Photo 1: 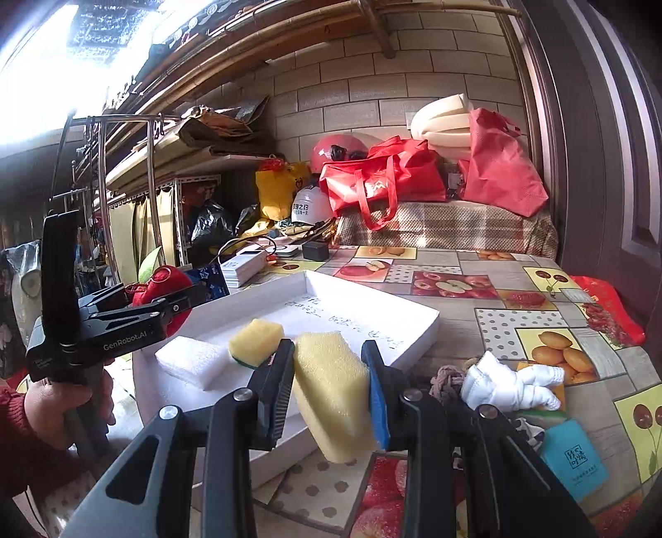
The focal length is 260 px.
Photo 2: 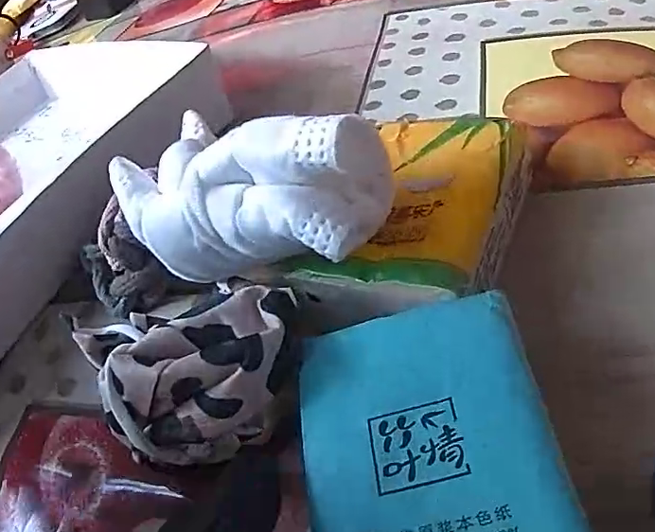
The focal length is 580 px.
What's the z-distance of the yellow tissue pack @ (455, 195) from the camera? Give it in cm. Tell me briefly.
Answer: The yellow tissue pack @ (455, 195) sits about 15.5 cm away.
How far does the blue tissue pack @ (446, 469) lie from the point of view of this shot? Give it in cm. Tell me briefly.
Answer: 10.0 cm, roughly.
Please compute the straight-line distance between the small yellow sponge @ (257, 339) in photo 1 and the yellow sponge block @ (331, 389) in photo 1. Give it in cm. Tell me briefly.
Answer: Around 18.9 cm, point to point.
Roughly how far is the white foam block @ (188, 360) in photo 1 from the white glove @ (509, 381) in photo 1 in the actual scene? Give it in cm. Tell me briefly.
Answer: About 30.0 cm.
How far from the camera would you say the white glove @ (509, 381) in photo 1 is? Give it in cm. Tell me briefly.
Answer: I'd estimate 13.6 cm.
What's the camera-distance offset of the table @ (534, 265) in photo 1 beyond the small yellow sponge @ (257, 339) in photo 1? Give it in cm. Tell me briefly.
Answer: 19.1 cm more distance.
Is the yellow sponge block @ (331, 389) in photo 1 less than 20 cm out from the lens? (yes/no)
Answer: yes
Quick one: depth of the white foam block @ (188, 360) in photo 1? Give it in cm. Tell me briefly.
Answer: Close to 24.1 cm.
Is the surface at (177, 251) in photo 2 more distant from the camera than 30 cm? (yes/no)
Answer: no
